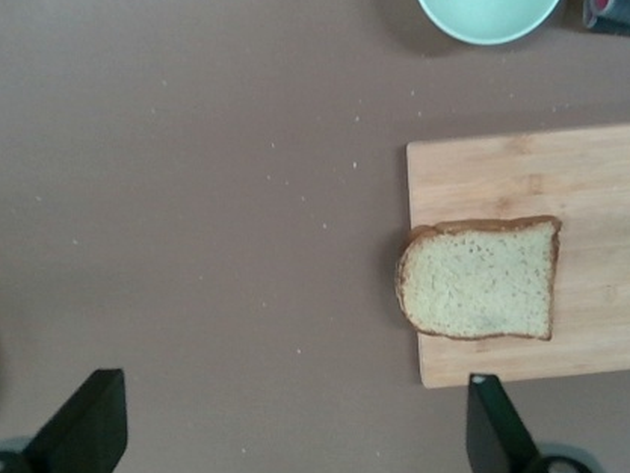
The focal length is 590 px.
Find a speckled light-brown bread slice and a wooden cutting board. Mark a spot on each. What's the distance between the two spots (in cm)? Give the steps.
Speckled light-brown bread slice: at (476, 278), depth: about 51.8 cm
Wooden cutting board: at (580, 176), depth: about 51.6 cm
Offset across the image: about 13.0 cm
Depth offset = 51.8 - 51.6 = 0.2 cm
Distance = sqrt(offset across the image^2 + depth offset^2) = sqrt(13.0^2 + 0.2^2) = 13.0 cm
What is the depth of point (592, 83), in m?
0.512
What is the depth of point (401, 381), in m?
0.576
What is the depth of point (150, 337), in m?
0.558
